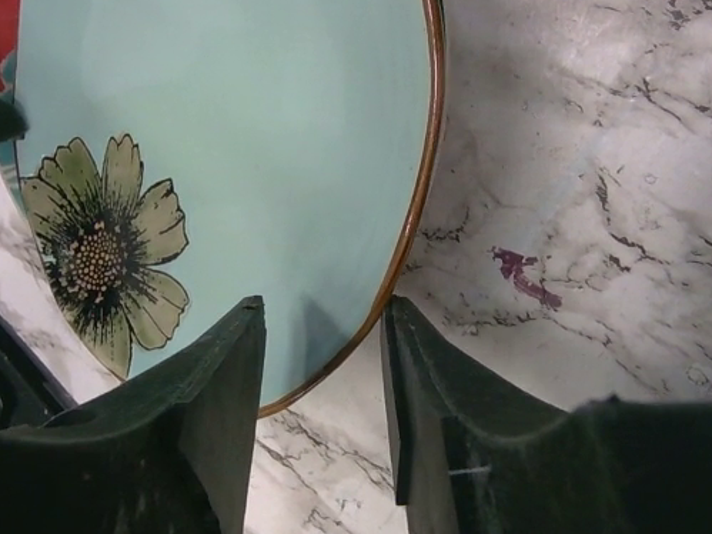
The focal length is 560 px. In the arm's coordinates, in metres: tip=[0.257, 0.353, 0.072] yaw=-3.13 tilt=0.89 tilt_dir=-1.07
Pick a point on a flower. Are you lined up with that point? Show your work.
Flower: pixel (103, 232)
Going straight down, the gripper lands at: (330, 307)
Offset right in the picture ≈ -0.112 m
Offset up in the picture ≈ 0.015 m
Picture right, in the arm's axes = (cos(yaw), sin(yaw)) = (cos(-3.13), sin(-3.13)) = (-1.000, -0.012)
Picture up, in the arm's axes = (-sin(yaw), cos(yaw)) = (0.012, -1.000)
Move = offset right * picture right + offset up * picture up = -0.112 * (-1.000, -0.012) + 0.015 * (0.012, -1.000) = (0.112, -0.014) m
New position = tip + move = (0.257, 0.353) + (0.112, -0.014) = (0.369, 0.339) m
Distance to move = sqrt(0.112^2 + (-0.014)^2) = 0.113 m
Lined up (within 0.02 m)? 0.113 >= 0.02, so no
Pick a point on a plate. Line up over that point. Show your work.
Plate: pixel (230, 60)
Going straight down, the gripper lands at: (330, 307)
Offset right in the picture ≈ -0.045 m
Offset up in the picture ≈ 0.073 m
Picture right, in the arm's axes = (cos(yaw), sin(yaw)) = (cos(-3.13), sin(-3.13)) = (-1.000, -0.012)
Picture up, in the arm's axes = (-sin(yaw), cos(yaw)) = (0.012, -1.000)
Move = offset right * picture right + offset up * picture up = -0.045 * (-1.000, -0.012) + 0.073 * (0.012, -1.000) = (0.046, -0.072) m
New position = tip + move = (0.257, 0.353) + (0.046, -0.072) = (0.303, 0.281) m
Distance to move = sqrt(0.046^2 + (-0.072)^2) = 0.085 m
Already lined up (within 0.02 m)? 0.085 >= 0.02, so no
